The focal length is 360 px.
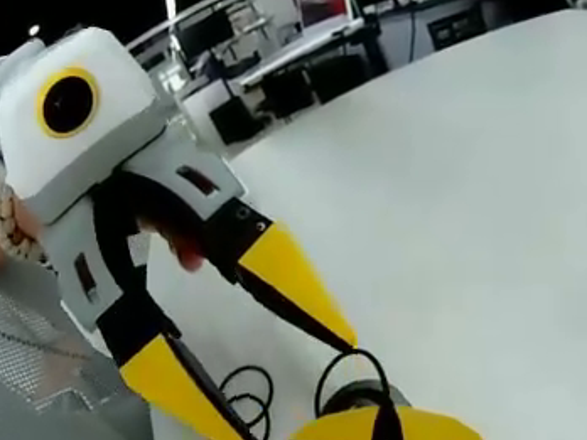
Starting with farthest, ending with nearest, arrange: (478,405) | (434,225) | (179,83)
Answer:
(179,83) → (434,225) → (478,405)

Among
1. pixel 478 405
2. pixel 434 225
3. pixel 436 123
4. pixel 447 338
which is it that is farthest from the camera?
pixel 436 123

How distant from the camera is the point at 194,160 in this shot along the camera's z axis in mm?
152

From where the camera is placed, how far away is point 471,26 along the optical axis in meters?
1.687

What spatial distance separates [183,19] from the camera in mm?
4713

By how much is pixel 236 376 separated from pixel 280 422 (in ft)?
0.161

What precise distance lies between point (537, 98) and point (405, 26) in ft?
5.703

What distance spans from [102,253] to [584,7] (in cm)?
202.1

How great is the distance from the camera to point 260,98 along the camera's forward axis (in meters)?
3.839

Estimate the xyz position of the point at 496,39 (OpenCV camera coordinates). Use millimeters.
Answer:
(393, -384, 579)

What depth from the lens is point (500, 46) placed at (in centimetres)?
52.5

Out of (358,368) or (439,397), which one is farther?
(358,368)

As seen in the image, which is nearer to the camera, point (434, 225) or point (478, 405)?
point (478, 405)

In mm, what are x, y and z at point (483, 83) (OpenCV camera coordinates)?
(243, -188, 402)

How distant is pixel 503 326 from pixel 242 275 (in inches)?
4.95

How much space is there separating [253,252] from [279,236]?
0.011m

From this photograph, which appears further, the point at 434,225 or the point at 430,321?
the point at 434,225

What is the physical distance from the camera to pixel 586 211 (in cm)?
16.8

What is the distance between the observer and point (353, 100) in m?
0.563

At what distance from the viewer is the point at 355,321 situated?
0.651 feet

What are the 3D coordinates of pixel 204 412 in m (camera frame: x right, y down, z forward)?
(-0.031, 0.058, 0.098)

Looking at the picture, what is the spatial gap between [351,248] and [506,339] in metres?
0.132

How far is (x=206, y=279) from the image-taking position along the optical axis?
31.6cm
